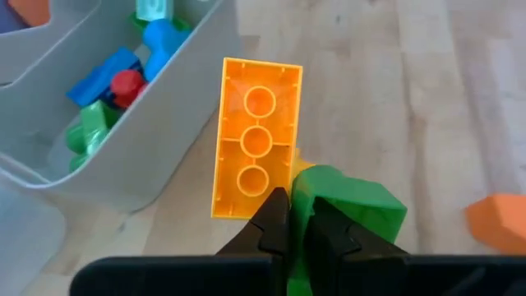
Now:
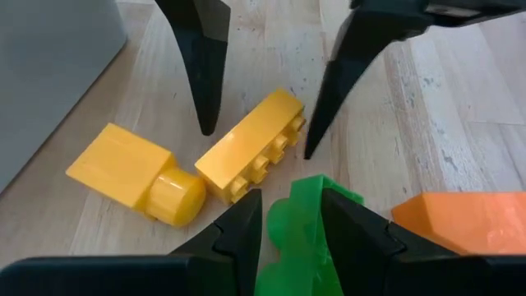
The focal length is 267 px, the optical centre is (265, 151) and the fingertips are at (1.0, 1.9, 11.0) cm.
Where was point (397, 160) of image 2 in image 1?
[471, 167]
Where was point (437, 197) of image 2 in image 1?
[509, 198]
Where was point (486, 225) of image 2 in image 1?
out of view
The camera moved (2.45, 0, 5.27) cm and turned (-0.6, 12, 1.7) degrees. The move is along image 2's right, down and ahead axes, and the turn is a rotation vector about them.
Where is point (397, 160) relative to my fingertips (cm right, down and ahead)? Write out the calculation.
Same point in image 1: (471, 167)
Lens distortion: small
Corrected for the turn = (471, 167) rotated by (0.6, -12, -1.7) degrees = (393, 158)
Disparity in x = 393 - 397 = -4 px, too small to triangulate
Depth by eye ~ 17.1 cm
Right of the camera = (x - centre x) * depth / focal length = (397 - 265) * 17.1 / 267 = 8.5 cm
Down from the camera = (y - centre y) * depth / focal length = (160 - 151) * 17.1 / 267 = 0.6 cm
From the fingertips = (right, down, depth) - fingertips = (8.5, 0.6, 17.1) - (1.0, 1.9, 11.0) = (7.5, -1.3, 6.1) cm
Would the fingertips close on that exact spot? no
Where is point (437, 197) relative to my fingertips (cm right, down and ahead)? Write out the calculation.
Same point in image 1: (509, 198)
Lens distortion: small
Corrected for the turn = (509, 198) rotated by (0.6, -12, -1.7) degrees = (423, 183)
Disparity in x = 423 - 437 = -14 px
Pixels from centre = 423 - 265 = 158 px
Depth = (focal length * move right - pixels from centre * move ahead) / disparity = (267 * 2.45 - 158 * 5.27) / (-14) = (654.15 - 832.66) / (-14) = -178.51 / (-14) = 12.8 cm
Right of the camera ~ 8.4 cm
Down from the camera ~ 2.3 cm
From the fingertips = (right, down, depth) - fingertips = (8.4, 2.3, 12.8) - (1.0, 1.9, 11.0) = (7.4, 0.4, 1.8) cm
Would the fingertips close on that exact spot? no
